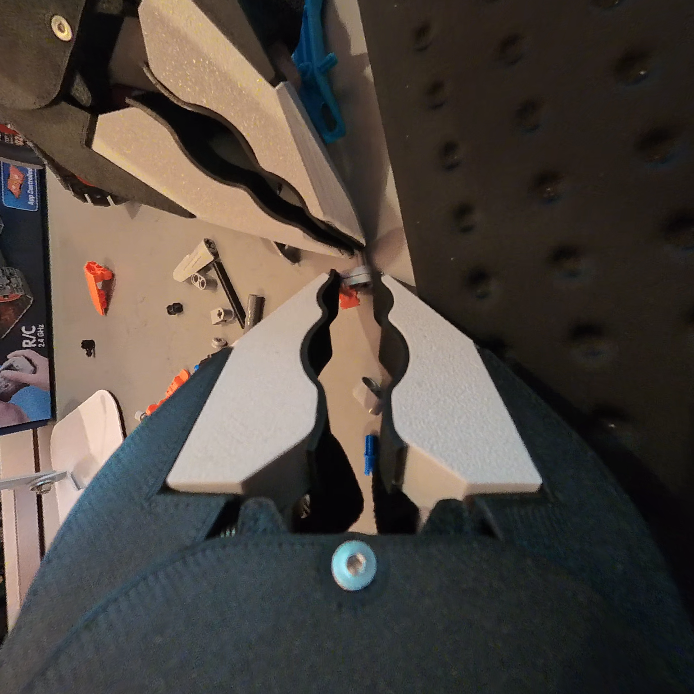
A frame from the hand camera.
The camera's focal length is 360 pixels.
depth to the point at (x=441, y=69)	4.3 inches
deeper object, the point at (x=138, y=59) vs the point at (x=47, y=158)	The point at (x=47, y=158)
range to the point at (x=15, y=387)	14.7 inches
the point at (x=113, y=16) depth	4.2 inches
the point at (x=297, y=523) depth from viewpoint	6.9 inches
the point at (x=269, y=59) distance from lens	4.0 inches
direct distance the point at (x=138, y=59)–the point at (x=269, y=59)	2.1 inches
